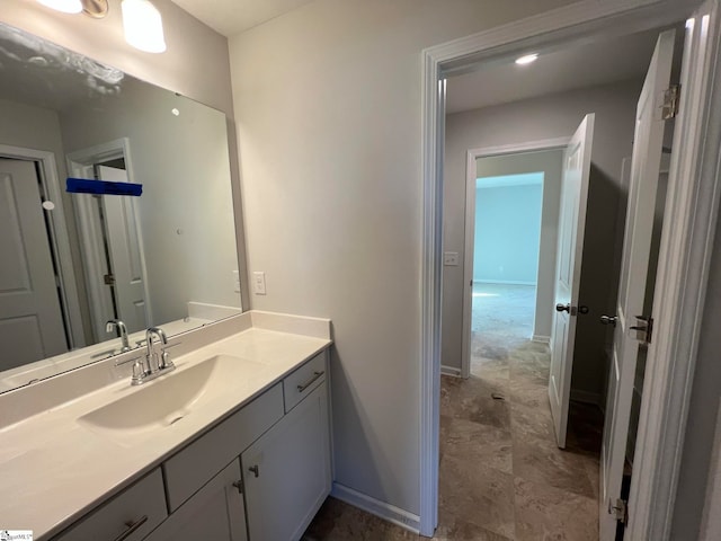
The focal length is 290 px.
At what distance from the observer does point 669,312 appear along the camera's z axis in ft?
2.84

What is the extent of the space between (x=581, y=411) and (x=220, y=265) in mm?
2760

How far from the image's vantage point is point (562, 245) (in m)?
2.14

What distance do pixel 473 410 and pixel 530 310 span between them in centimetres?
332

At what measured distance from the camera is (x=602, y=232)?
2.19 metres

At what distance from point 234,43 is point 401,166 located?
1.12 m

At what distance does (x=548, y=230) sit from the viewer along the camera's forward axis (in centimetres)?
344

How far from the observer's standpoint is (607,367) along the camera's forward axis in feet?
7.17

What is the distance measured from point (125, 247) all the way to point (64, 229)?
0.21 m

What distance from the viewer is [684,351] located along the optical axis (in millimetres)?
852

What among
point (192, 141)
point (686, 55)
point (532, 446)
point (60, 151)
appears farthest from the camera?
point (532, 446)

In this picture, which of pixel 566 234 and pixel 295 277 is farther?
pixel 566 234

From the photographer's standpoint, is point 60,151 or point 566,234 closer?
point 60,151

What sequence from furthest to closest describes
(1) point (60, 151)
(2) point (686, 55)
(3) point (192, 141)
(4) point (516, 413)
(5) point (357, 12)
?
1. (4) point (516, 413)
2. (3) point (192, 141)
3. (5) point (357, 12)
4. (1) point (60, 151)
5. (2) point (686, 55)

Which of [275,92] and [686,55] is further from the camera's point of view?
[275,92]

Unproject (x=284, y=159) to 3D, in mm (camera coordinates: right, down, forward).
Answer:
(-376, -549, 1447)

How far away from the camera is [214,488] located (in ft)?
2.89

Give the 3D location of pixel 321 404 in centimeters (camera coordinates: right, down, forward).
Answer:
(-19, 65, 142)

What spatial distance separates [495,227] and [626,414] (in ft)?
22.2

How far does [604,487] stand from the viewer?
133 centimetres

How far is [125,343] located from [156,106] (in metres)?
1.00

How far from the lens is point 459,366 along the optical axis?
9.01 ft

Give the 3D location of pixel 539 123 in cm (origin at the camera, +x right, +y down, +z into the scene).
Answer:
(137, -113, 225)
